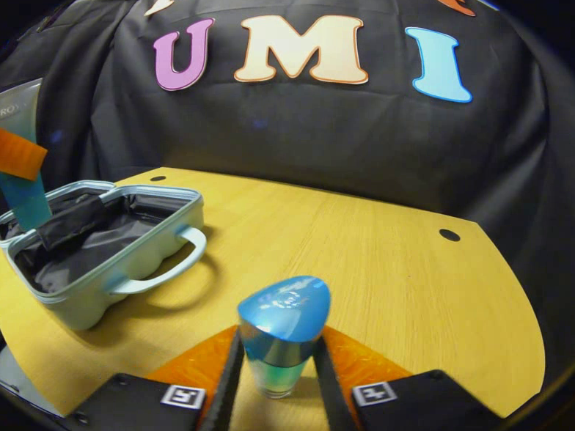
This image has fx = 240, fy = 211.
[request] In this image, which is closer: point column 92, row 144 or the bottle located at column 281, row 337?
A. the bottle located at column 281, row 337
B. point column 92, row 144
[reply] A
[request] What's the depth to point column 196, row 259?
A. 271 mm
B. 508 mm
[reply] A
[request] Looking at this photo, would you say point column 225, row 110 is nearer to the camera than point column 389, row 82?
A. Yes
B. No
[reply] B
